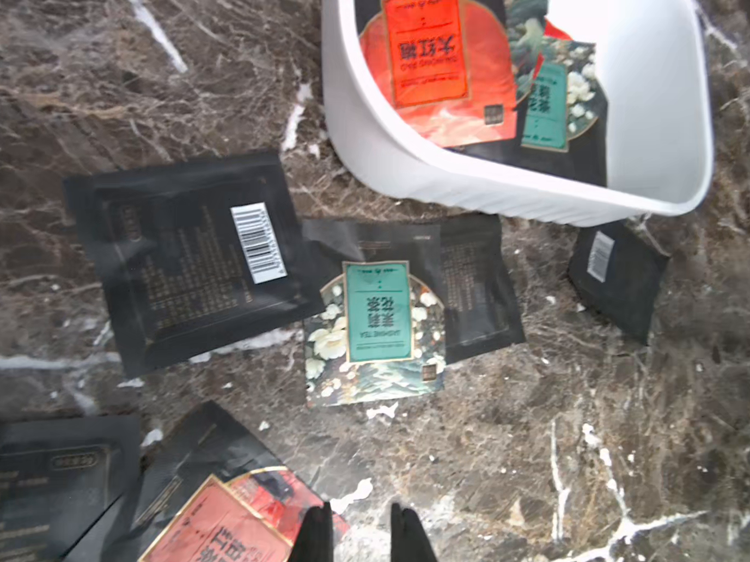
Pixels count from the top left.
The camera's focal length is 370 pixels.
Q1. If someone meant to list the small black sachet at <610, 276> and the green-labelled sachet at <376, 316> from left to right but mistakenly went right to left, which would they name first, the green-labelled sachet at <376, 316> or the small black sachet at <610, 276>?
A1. the small black sachet

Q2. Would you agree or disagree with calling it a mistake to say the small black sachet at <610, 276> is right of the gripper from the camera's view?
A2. disagree

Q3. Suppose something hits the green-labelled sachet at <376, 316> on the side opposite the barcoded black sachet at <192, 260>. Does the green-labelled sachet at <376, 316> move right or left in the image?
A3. left

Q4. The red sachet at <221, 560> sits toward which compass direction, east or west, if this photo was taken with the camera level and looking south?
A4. east

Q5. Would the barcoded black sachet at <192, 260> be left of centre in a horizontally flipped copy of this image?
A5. no

